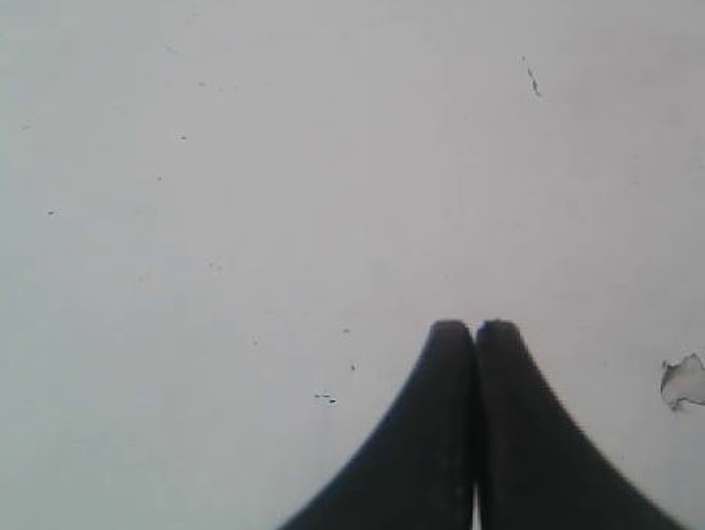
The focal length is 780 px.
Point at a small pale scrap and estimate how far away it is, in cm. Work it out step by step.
Position in the image: (688, 380)
Opposite edges: (679, 363), (692, 402)
Span in the image = √((692 - 679)² + (402 - 363)²) = 41 px
Actual span ≈ 1.5 cm
Distance from the camera = focal length · actual span / span in the image = 780 · 1.5 / 41 = 28.5 cm
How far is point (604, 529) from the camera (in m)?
0.067
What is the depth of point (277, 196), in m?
0.402
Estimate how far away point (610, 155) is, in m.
0.398
